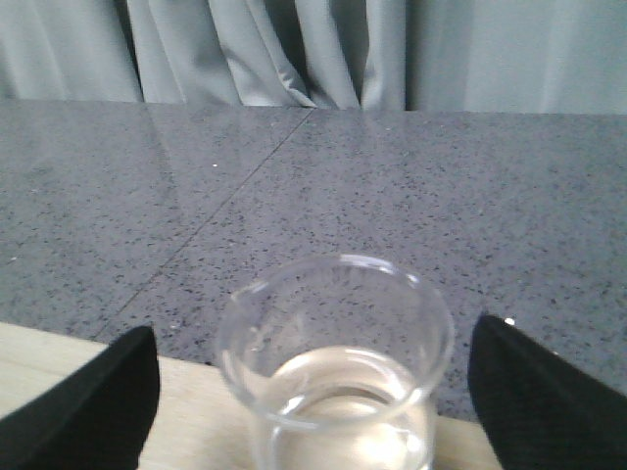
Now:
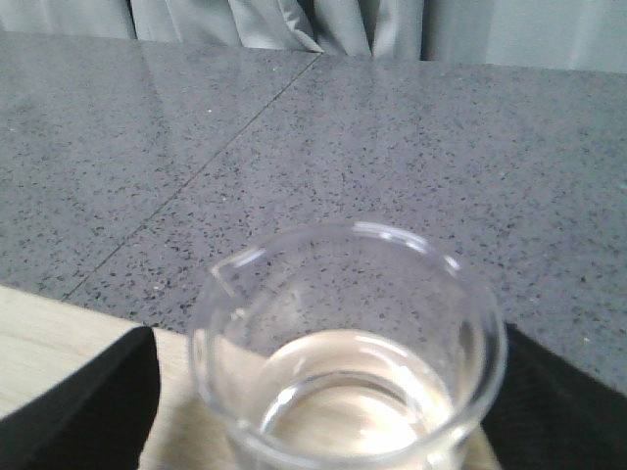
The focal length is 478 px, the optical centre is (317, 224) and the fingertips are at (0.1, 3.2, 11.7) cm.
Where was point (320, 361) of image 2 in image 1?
[320, 374]
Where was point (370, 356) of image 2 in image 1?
[359, 366]
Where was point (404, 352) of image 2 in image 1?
[383, 358]
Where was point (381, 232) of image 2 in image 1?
[362, 261]
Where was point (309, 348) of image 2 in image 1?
[311, 361]
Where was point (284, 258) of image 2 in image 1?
[287, 287]
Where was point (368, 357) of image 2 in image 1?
[357, 368]
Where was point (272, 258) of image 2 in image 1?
[278, 287]
